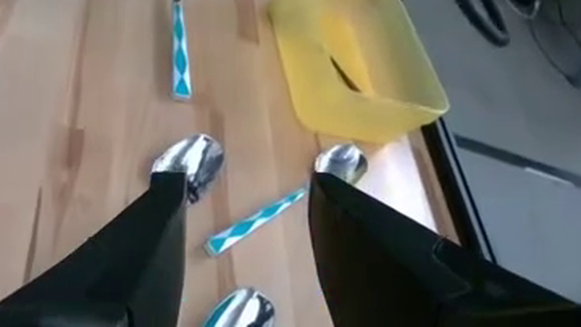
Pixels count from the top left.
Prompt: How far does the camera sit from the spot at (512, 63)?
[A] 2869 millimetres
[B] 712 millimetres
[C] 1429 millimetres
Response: A

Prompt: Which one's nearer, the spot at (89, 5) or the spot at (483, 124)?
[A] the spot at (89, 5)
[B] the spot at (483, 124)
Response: A

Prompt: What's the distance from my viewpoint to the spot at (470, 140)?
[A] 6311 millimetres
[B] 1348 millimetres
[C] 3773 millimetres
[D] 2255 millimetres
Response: D

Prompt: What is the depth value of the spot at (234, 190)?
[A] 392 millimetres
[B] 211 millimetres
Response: A

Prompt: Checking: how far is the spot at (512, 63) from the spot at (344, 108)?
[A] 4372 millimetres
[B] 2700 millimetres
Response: B

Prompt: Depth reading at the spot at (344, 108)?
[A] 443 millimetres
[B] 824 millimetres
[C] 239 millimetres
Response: A

